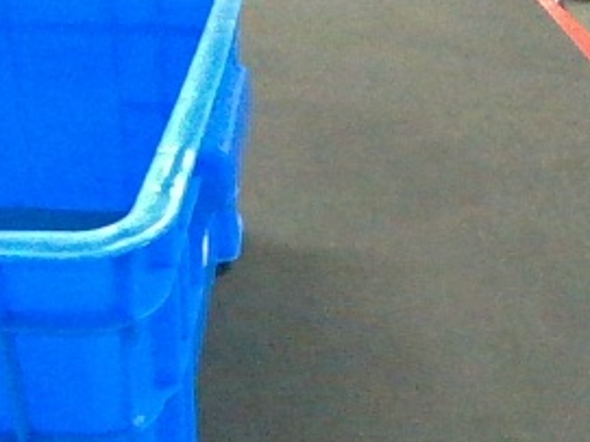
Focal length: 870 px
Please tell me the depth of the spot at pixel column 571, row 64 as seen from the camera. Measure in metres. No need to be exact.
0.97
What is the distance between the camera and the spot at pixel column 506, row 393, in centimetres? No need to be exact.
45
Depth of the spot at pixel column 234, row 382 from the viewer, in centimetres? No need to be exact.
45
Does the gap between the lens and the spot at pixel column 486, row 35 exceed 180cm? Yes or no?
No
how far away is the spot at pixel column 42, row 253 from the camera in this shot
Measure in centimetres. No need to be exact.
24
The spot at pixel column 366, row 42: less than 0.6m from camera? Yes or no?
No
